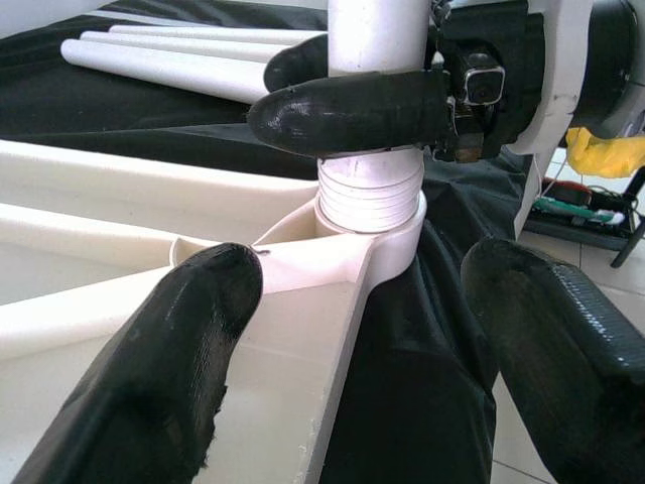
What's the z-distance of point [187, 97] from the camera in millimeters? A rough figure will do.
367 mm
Next, the distance between point [535, 290] and point [187, 97]. I need it in millimeters. A rough figure will do.
364 mm
Depth ordering question: point [571, 424] in front of point [579, 43] relative to the camera?
yes
the depth at point [496, 214] in millimeters? A rough figure will do.
253 mm
Seen from the camera, which is farther off, point [219, 396] or point [113, 88]?
point [113, 88]
Distance, point [219, 396] to point [113, 88] in millimeters? A rough figure will do.
412 mm
How far from point [571, 424] is point [496, 214] in millimeters? A rough figure will do.
205 mm
Tell me the distance from the camera to point [535, 290]. I need it in millimeters. A rough figure will do.
72 mm
